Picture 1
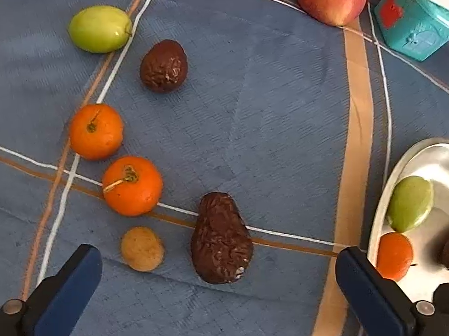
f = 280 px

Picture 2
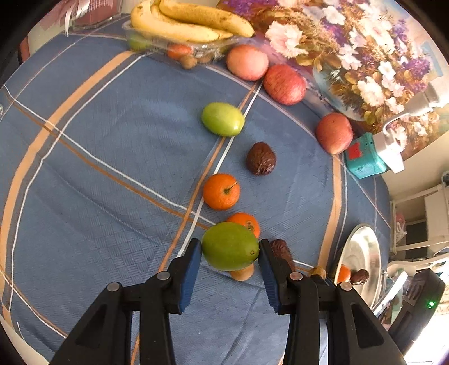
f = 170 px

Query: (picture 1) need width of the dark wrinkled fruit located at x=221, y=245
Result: 0.034 m
